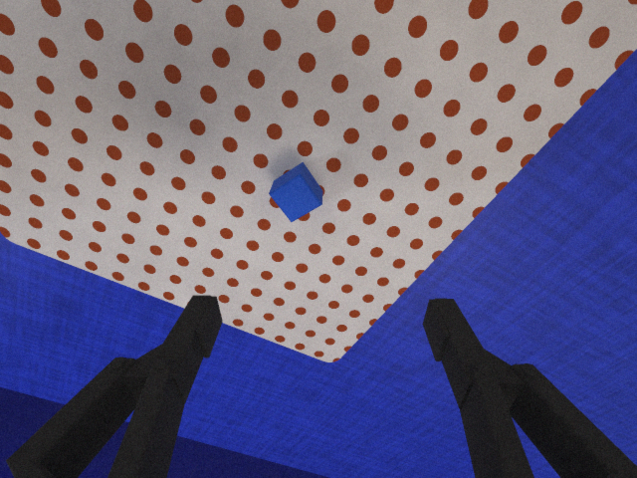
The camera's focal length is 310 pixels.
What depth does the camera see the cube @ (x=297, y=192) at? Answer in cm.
The cube @ (x=297, y=192) sits 19.2 cm from the camera.
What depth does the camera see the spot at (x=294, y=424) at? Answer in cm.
The spot at (x=294, y=424) sits 38.8 cm from the camera.
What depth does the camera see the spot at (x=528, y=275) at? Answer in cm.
The spot at (x=528, y=275) sits 25.4 cm from the camera.
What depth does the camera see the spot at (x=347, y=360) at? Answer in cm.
The spot at (x=347, y=360) sits 31.8 cm from the camera.
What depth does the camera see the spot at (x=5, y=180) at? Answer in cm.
The spot at (x=5, y=180) sits 21.9 cm from the camera.
